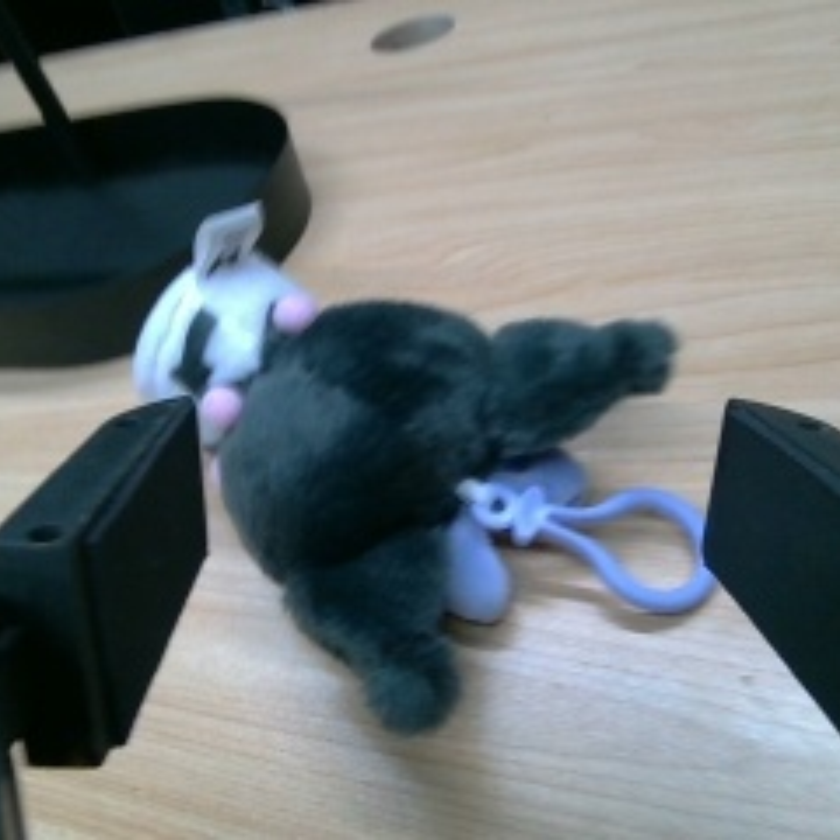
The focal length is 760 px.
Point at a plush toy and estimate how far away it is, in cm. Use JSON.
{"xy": [383, 407], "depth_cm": 14.7}
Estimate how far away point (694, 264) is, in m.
0.231
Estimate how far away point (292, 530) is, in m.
0.145
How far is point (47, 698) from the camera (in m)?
0.070
